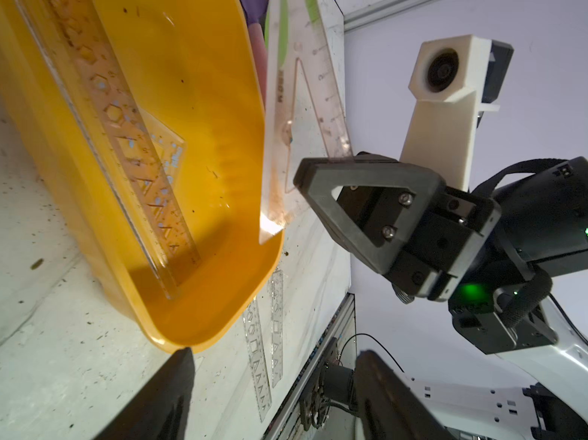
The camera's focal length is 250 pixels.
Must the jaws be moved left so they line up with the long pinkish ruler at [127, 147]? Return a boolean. True
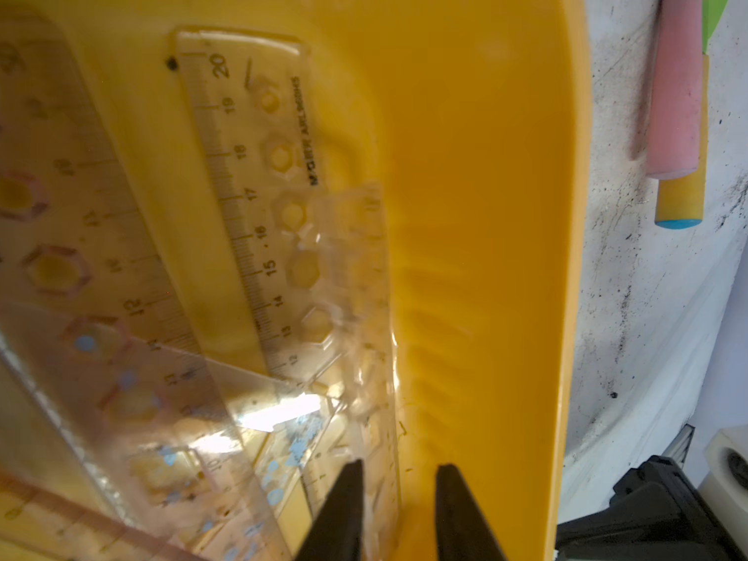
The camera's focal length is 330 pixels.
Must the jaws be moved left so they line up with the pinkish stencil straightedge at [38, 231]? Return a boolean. True
